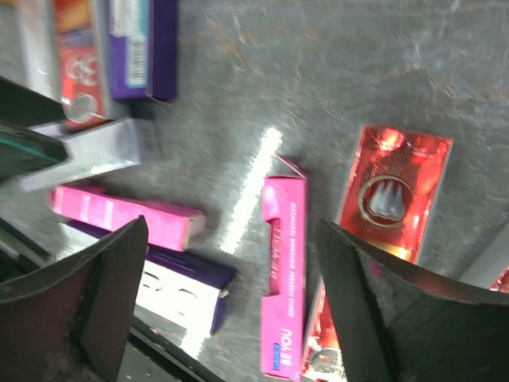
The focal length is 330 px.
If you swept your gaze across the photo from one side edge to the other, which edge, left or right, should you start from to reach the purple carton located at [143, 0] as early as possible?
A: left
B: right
A
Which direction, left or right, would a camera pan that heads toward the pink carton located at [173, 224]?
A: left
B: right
A
